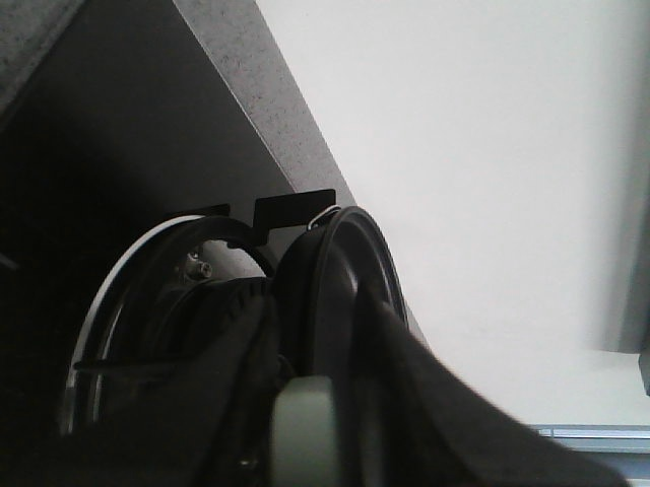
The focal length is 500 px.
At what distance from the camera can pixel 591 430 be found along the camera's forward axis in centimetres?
111.7

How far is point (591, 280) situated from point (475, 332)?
21.3 cm

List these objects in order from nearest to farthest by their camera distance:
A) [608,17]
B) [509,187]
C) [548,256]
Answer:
[608,17] < [509,187] < [548,256]

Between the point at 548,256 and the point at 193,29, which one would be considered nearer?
the point at 193,29

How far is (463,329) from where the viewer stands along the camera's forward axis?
30.55 inches

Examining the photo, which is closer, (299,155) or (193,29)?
(193,29)

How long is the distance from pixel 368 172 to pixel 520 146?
0.477 feet

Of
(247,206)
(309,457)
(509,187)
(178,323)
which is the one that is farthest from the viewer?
(509,187)

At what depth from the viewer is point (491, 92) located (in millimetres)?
410

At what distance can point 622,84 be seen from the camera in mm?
388

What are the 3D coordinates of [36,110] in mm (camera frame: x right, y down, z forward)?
(-108, -41, 187)

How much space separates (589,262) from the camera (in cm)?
58.6

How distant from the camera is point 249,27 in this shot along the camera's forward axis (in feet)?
1.184

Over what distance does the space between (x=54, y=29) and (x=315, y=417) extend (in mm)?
190

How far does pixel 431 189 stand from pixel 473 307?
27.4cm

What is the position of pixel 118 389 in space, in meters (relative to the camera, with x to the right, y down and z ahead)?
(-0.075, 0.061, 0.182)

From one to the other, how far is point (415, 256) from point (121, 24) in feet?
1.514

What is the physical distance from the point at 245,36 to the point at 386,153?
7.29 inches

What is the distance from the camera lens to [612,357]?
78.8 cm

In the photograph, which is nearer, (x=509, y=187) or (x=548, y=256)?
(x=509, y=187)

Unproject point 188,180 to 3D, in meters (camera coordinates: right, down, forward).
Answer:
(-0.074, -0.022, 0.269)

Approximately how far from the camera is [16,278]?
17.1 centimetres

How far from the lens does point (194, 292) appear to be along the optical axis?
0.223 meters
